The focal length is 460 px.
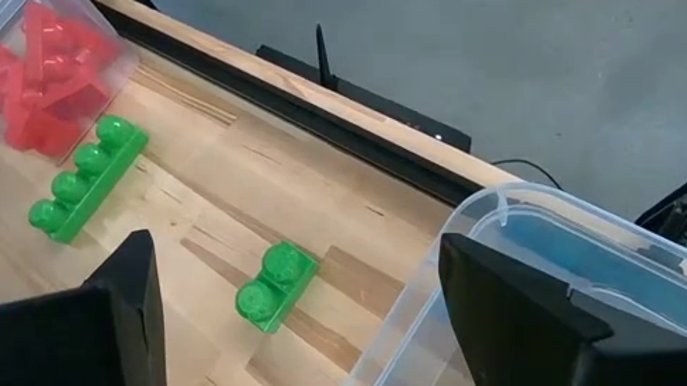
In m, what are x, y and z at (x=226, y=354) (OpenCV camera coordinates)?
(-0.089, 0.123, 0.347)

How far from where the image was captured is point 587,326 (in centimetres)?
6.5

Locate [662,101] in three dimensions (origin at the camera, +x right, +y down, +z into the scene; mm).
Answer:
(809, -234, 1198)

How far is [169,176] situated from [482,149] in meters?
1.006

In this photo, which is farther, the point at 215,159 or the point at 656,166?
the point at 656,166

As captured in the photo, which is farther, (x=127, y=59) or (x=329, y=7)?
(x=329, y=7)

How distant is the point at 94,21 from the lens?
399mm

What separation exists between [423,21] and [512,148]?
0.504 m

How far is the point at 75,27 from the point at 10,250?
0.740 feet

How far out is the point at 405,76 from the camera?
4.547 feet

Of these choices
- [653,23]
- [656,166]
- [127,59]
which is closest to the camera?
[127,59]

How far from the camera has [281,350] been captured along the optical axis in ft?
1.115

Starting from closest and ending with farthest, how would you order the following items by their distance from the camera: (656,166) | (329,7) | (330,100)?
(330,100), (656,166), (329,7)

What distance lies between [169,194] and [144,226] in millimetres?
36

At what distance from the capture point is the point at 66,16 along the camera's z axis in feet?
1.211

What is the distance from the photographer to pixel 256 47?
1.545m

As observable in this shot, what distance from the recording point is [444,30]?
4.620 ft

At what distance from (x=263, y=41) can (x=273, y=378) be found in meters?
1.404

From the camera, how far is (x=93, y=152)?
1.306ft

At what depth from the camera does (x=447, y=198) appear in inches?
13.58

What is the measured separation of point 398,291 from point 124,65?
0.357 m

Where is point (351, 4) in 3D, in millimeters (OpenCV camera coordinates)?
(27, -638, 1523)

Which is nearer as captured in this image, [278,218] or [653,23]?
[278,218]
